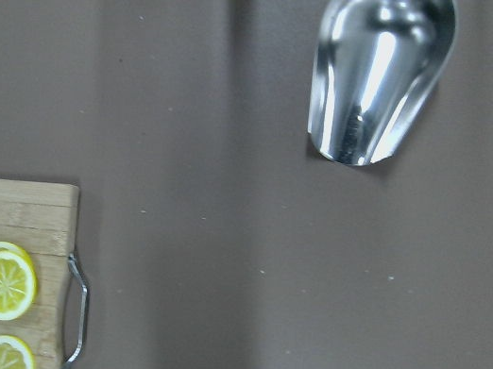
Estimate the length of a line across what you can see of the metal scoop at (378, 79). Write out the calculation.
Physical size ≈ 9.0 cm
Endpoints: (312, 74), (434, 85)
Size in pixels = √((434 - 312)² + (85 - 74)²) = 122 px
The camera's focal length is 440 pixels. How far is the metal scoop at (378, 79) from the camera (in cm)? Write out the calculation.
Depth = focal length · physical size / size in pixels = 440 · 9.0 / 122 = 32.5 cm
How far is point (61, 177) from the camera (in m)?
0.415
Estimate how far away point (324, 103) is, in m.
0.353
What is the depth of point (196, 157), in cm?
39.2
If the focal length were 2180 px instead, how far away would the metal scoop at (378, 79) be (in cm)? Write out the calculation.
Depth = focal length · physical size / size in pixels = 2180 · 9.0 / 122 = 160.8 cm
